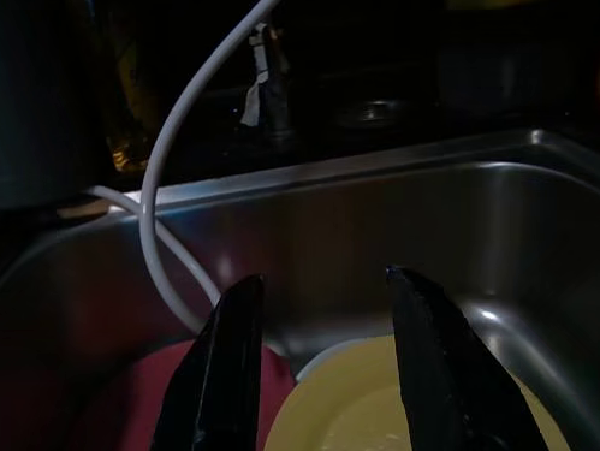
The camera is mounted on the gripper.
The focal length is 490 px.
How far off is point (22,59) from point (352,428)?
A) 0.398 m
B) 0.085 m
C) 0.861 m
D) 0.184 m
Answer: A
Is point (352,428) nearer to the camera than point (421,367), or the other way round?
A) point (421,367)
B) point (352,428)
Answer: A
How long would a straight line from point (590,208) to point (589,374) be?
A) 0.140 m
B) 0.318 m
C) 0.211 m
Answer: A
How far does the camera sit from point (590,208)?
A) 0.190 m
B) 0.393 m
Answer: B
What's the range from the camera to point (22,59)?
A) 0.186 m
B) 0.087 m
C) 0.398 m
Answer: C
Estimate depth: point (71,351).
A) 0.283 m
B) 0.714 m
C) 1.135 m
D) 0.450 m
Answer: D
